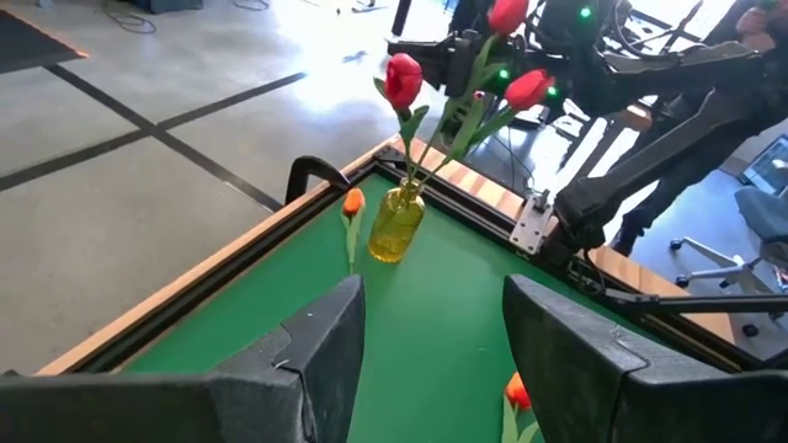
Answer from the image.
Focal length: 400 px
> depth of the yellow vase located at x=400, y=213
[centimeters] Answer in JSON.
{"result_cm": 55.2}
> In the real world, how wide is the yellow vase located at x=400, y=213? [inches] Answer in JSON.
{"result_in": 2.3}
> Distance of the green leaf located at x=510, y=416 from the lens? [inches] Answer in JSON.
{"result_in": 18.3}
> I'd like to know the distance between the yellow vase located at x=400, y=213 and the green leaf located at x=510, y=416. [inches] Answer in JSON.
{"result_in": 11.3}
